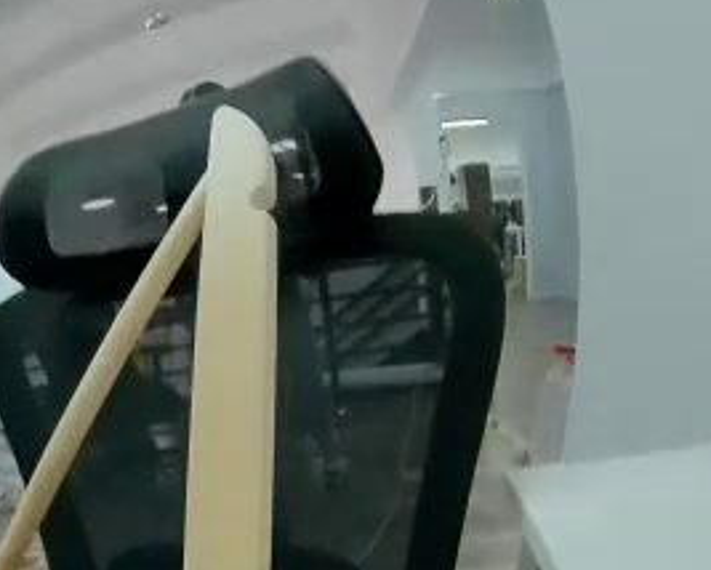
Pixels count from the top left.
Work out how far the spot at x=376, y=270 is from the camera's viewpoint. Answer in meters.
0.36
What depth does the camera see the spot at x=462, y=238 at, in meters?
0.35
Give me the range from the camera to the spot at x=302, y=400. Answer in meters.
0.35
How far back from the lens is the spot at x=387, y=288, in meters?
0.36
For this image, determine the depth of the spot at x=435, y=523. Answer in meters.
0.33
